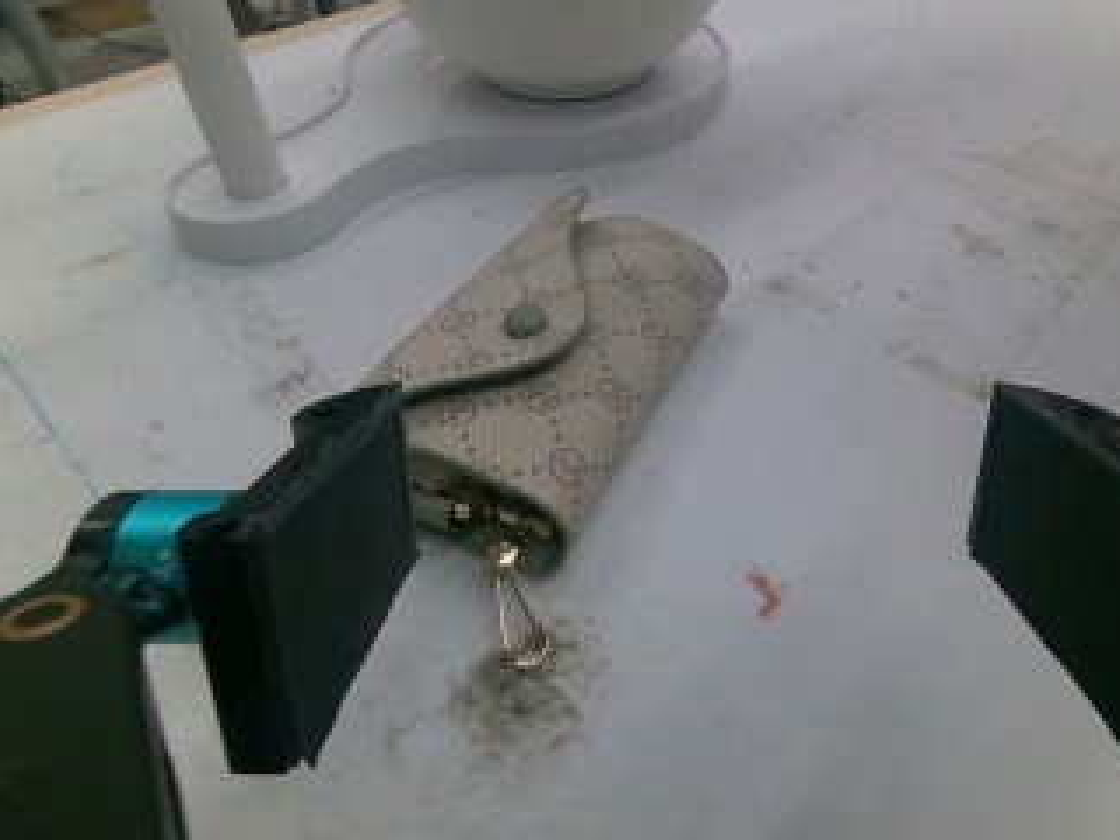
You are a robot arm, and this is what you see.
<question>Suppose the picture is drawn on a screen starting at its top row. Which shows up first, the beige patterned key pouch or the gold clip?</question>
<answer>the beige patterned key pouch</answer>
<question>Sorting by position in the frame with the highest in the image listed first, which of the gold clip or the beige patterned key pouch comes first?</question>
<answer>the beige patterned key pouch</answer>
